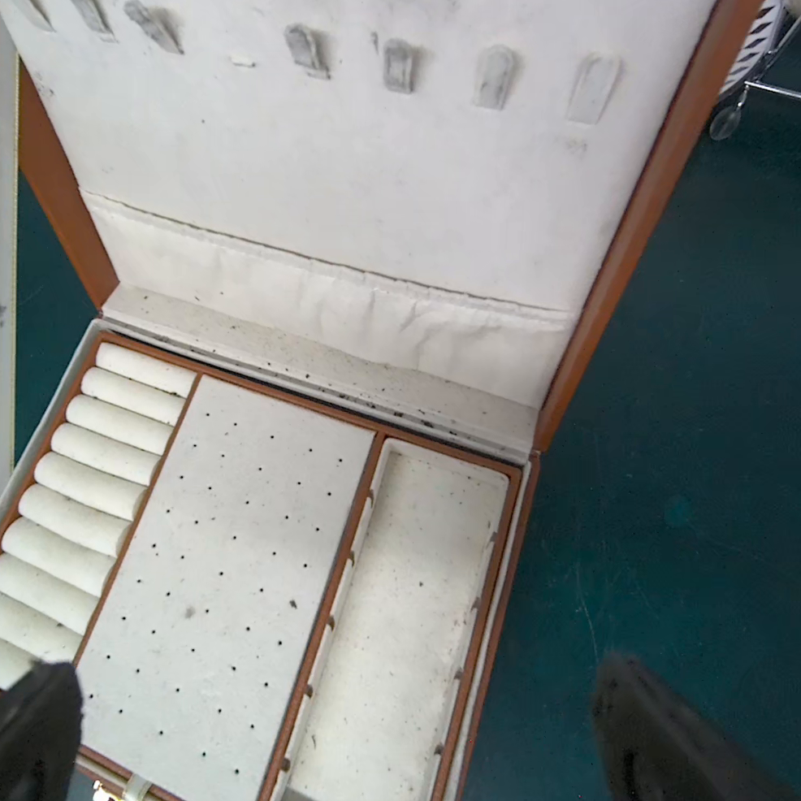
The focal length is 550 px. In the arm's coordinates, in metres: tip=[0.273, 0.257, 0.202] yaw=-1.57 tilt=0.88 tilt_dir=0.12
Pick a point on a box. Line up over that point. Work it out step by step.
Box: at (361, 133)
Going straight down, the gripper lands at: (378, 666)
Gap right in the image ≈ 0.004 m
Gap up in the image ≈ 0.155 m
Image right, in the arm's axes = (cos(yaw), sin(yaw)) = (cos(-1.57), sin(-1.57)) = (0.001, -1.000)
Image up, in the arm's axes = (-sin(yaw), cos(yaw)) = (1.000, 0.001)
Move = gap right × image right + gap up × image up = 0.004 × (0.001, -1.000) + 0.155 × (1.000, 0.001) = (0.155, -0.004) m
Goal = tip + move = (0.273, 0.257) + (0.155, -0.004) = (0.428, 0.253) m
Length of the move = √(0.155² + (-0.004)²) = 0.155 m
Lined up before moving (within 0.02 m)? 0.155 ≥ 0.02, so no
